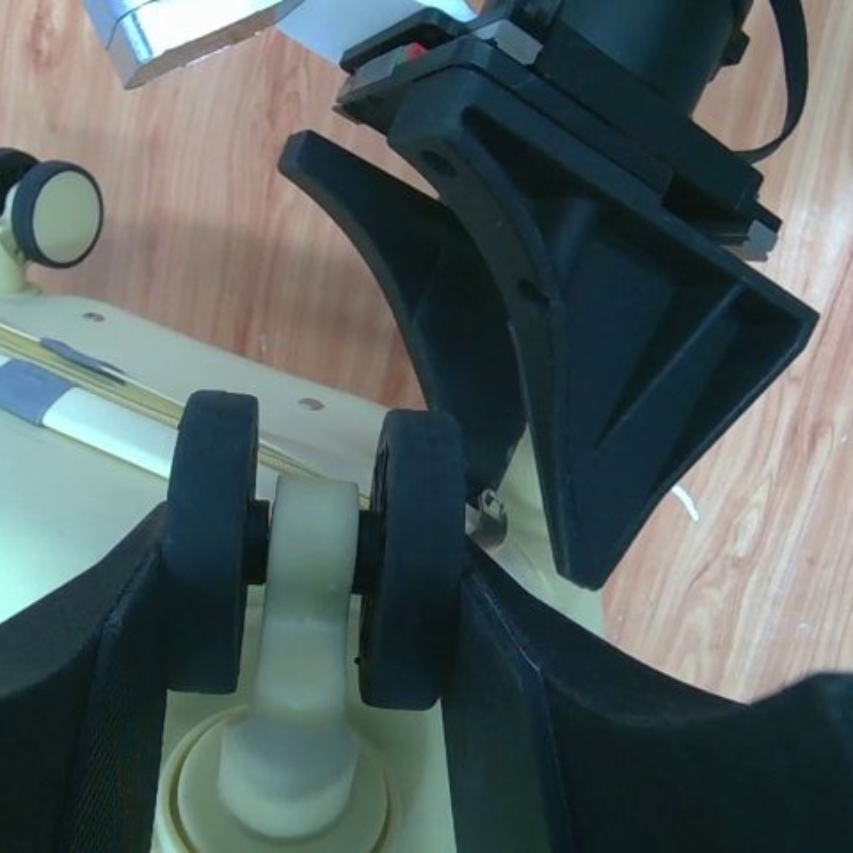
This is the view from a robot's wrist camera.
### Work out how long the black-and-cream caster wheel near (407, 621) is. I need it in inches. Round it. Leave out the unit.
2

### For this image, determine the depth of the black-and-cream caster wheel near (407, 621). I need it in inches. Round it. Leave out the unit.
5

